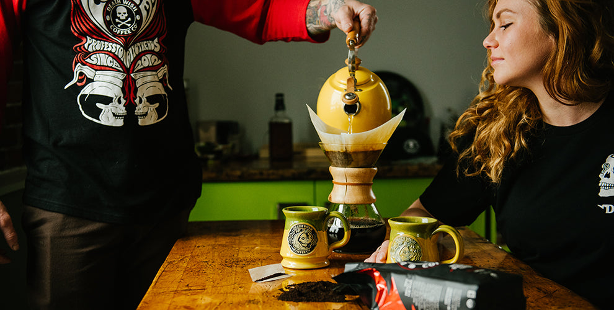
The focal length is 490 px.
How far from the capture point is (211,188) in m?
2.18

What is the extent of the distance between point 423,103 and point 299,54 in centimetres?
74

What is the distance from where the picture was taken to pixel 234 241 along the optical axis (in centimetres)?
113

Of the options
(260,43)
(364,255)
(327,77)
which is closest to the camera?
(364,255)

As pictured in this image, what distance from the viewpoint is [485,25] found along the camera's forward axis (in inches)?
106

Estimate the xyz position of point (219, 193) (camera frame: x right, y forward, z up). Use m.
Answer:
(-0.39, 2.19, -0.17)

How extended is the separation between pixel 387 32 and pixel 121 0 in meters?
1.79

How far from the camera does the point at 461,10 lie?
2699 millimetres

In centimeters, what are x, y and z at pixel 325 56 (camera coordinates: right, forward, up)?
(10, 268, 54)

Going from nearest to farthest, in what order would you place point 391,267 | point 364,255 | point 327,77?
point 391,267
point 364,255
point 327,77

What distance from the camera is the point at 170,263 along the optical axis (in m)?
0.96

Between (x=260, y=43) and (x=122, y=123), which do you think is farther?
(x=260, y=43)

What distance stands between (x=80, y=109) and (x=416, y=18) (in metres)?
2.04

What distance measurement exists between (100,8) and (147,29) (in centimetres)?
11

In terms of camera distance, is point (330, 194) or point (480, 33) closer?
point (330, 194)

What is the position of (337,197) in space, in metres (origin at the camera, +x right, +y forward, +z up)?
(0.07, 1.05, -0.09)

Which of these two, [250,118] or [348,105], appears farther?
[250,118]

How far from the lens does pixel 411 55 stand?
2.69 metres

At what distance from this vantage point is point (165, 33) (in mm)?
1215

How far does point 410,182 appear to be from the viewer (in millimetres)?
2238

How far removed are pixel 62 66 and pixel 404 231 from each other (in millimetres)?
834

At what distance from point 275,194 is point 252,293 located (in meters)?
1.41

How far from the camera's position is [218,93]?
8.79 feet
